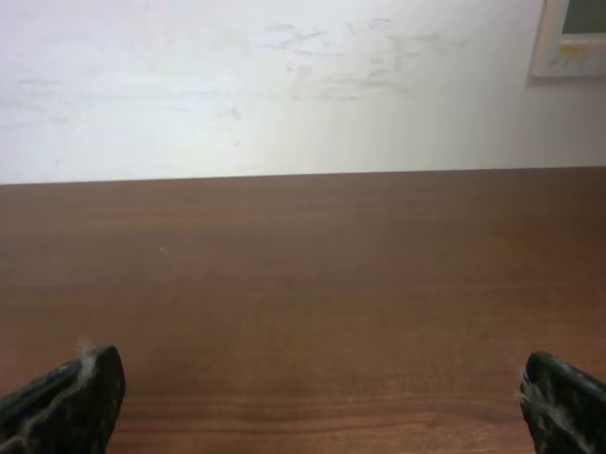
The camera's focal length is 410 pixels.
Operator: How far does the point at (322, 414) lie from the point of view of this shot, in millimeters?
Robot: 275 mm
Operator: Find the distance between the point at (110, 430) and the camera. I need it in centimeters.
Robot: 9.3 cm
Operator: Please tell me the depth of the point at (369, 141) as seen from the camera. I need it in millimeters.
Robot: 606 mm
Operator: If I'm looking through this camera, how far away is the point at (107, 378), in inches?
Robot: 3.6 in
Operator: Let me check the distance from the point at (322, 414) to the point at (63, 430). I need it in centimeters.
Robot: 22.3 cm
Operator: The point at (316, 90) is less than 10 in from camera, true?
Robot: No
